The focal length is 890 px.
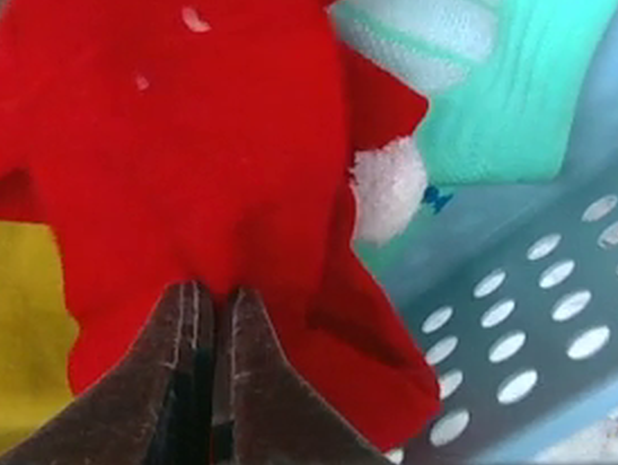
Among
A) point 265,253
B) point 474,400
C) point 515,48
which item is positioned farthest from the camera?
point 515,48

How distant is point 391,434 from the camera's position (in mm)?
162

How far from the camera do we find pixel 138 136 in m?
0.15

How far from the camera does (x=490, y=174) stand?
0.21 meters

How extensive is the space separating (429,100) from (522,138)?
2.4 centimetres

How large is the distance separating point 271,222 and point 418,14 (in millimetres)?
68

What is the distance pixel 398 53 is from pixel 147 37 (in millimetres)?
58

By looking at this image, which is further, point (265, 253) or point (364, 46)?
point (364, 46)

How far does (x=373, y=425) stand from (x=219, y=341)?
53 mm

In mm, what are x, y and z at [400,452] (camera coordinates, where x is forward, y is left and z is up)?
(173, -17, -42)

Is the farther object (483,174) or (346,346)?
(483,174)

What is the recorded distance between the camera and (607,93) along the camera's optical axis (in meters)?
0.21

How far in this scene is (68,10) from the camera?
0.16 meters

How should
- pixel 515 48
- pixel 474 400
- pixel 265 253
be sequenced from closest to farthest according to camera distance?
pixel 265 253
pixel 474 400
pixel 515 48

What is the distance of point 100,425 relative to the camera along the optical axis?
8.6 centimetres

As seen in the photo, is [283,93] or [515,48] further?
[515,48]

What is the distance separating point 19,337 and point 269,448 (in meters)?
0.15

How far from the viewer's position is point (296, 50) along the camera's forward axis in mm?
149

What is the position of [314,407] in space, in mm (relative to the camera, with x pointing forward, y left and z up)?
(92, 0, -18)

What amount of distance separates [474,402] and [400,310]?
0.206 ft

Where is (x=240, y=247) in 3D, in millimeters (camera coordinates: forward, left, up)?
(139, 11, -2)

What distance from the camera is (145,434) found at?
0.272 ft

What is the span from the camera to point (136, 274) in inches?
6.05
